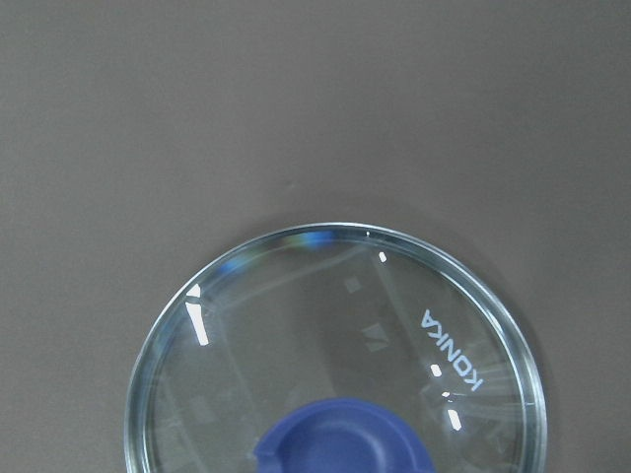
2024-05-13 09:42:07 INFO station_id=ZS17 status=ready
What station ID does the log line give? The station ID is ZS17.
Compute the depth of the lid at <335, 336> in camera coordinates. Approx. 202 mm
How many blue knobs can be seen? There is one blue knob.
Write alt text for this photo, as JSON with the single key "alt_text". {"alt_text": "A round, clear glass lid with a blue knob, seen from above against a plain grey surface."}
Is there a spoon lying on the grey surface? No, there is no spoon on the surface.
